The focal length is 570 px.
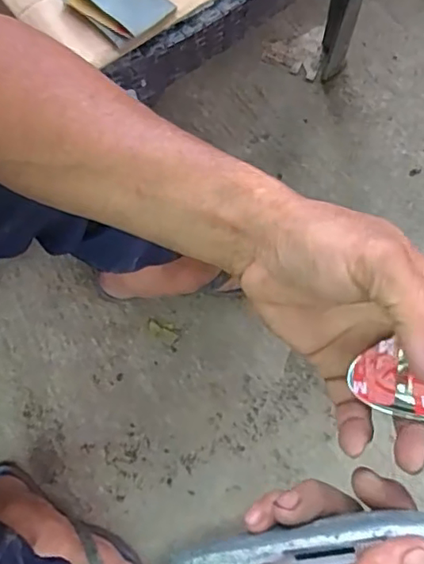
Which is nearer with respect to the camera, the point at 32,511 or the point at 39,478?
the point at 32,511

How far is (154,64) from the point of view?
433 mm

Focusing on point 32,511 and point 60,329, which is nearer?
point 32,511

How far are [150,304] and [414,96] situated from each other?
541 mm

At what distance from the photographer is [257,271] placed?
295mm

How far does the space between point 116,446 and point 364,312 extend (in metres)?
0.603

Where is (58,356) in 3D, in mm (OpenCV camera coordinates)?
(-220, 97, 837)

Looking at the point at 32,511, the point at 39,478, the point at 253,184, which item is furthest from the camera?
the point at 39,478

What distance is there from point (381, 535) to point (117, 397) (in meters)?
0.603

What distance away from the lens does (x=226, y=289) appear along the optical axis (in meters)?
0.839

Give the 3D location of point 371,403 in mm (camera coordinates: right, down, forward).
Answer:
(78, 56, 296)

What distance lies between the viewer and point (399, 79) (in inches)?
35.34

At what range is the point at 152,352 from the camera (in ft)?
2.754

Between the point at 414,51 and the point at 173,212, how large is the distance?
78.7cm

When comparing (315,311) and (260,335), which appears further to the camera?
(260,335)

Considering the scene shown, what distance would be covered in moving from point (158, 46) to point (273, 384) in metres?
0.537

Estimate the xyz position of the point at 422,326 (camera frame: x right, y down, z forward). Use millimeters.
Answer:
(87, 16, 245)

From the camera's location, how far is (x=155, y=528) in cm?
81.7

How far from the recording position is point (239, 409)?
2.720ft

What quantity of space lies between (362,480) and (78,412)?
1.977 feet

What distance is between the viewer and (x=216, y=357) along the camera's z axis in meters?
0.839

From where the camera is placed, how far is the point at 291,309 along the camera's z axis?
29.9cm

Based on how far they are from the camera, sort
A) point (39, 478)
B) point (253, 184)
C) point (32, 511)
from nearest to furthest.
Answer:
1. point (253, 184)
2. point (32, 511)
3. point (39, 478)
